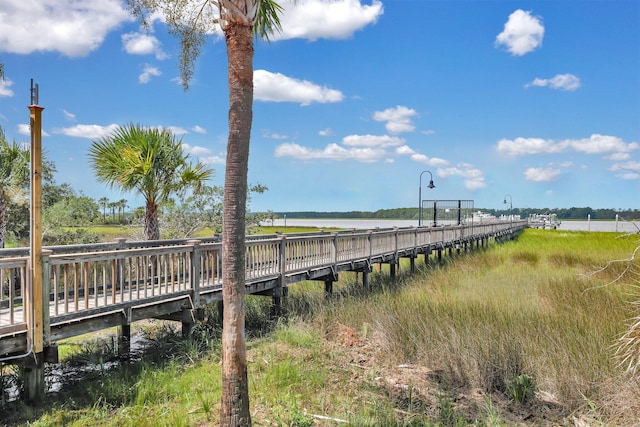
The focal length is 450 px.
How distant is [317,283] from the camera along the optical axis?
17.6m

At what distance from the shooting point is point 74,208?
18203 mm

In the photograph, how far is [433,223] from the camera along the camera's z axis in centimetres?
3478

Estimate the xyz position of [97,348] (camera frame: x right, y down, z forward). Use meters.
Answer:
(-4.57, 2.77, 9.32)

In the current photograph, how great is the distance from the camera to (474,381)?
7.29m

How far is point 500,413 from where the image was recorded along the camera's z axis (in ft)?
21.1

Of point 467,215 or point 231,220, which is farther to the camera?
point 467,215

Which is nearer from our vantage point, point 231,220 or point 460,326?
point 231,220

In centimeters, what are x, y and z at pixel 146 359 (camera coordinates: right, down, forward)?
(-316, 266, 827)

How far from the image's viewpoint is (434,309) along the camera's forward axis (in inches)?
427

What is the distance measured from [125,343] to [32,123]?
5158 mm

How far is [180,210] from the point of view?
60.1 ft

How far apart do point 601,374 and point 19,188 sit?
1553 centimetres

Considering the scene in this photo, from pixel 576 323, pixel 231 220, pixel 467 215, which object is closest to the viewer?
pixel 231 220

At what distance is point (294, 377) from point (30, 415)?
351 centimetres

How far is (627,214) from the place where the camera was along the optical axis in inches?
226

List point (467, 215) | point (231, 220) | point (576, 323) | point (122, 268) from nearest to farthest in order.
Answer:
point (231, 220) < point (122, 268) < point (576, 323) < point (467, 215)

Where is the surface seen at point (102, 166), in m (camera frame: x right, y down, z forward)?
(-6.07, -1.31, 12.66)

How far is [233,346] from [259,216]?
1587 cm

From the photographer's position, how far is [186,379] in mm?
6926

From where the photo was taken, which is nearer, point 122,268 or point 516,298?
point 122,268

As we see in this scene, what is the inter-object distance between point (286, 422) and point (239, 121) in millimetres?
3735

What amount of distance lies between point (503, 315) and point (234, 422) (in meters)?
7.21
